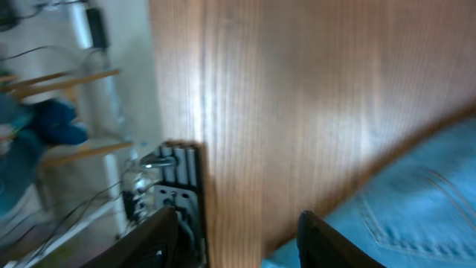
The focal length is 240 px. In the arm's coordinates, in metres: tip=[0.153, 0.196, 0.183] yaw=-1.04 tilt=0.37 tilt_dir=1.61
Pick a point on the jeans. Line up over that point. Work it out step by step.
Jeans: at (407, 218)
Where the gripper would land: (293, 118)
Error right in the picture ≈ 0.118 m
Error up in the picture ≈ -0.082 m
Picture right, in the arm's axes = (cos(yaw), sin(yaw)) = (cos(-1.04), sin(-1.04)) = (0.506, -0.862)
Picture up, in the arm's axes = (-sin(yaw), cos(yaw)) = (0.862, 0.506)
Move = error right * picture right + error up * picture up = 0.118 * (0.506, -0.862) + (-0.082) * (0.862, 0.506) = (-0.011, -0.143) m
Target = tip + move = (0.153, 0.196) + (-0.011, -0.143) = (0.142, 0.053) m
Distance to move = sqrt((-0.011)^2 + (-0.143)^2) = 0.143 m
Already lined up (within 0.02 m)? 0.143 >= 0.02, so no
